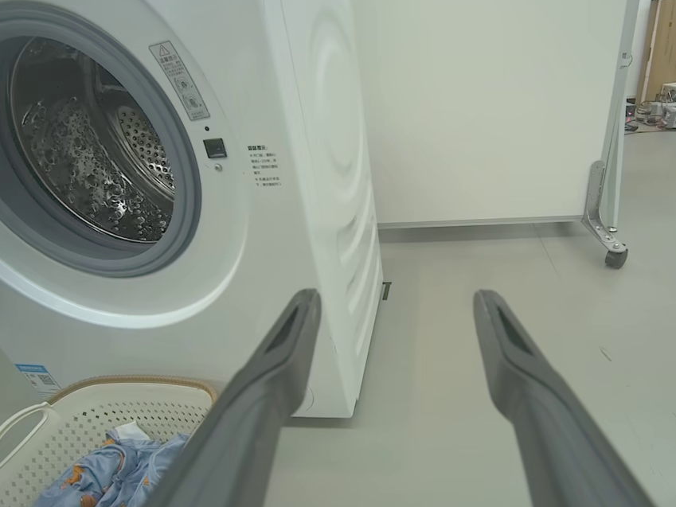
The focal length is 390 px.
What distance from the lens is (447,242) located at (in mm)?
1185

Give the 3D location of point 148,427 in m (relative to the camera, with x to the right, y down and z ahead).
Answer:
(-0.312, 0.286, 0.642)

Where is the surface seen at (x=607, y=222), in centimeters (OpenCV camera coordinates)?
(76.9, -9.4, 104.9)

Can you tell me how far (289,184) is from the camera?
0.447 meters

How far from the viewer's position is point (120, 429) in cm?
63.7

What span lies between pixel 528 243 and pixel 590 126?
33.9 centimetres

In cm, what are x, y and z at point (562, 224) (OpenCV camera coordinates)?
(70.6, -9.5, 117.4)

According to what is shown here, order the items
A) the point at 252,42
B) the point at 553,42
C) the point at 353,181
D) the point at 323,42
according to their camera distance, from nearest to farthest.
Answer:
the point at 252,42, the point at 323,42, the point at 353,181, the point at 553,42

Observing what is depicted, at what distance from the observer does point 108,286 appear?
1.956 feet

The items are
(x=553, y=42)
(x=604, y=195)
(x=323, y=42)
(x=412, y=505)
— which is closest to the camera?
(x=412, y=505)

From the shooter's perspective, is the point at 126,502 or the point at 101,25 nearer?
the point at 101,25

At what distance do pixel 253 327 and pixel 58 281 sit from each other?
306 mm

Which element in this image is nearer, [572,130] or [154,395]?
[154,395]

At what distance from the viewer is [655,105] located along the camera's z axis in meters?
2.205

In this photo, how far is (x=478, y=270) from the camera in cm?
101.3

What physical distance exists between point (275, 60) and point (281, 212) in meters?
0.151

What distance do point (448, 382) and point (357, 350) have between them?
0.182m

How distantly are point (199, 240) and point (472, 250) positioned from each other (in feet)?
2.676

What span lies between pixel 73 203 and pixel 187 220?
0.280 metres

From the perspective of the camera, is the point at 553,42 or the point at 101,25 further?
the point at 553,42

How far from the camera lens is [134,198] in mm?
762

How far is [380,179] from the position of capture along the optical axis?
1.098m

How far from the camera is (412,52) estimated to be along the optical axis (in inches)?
37.06
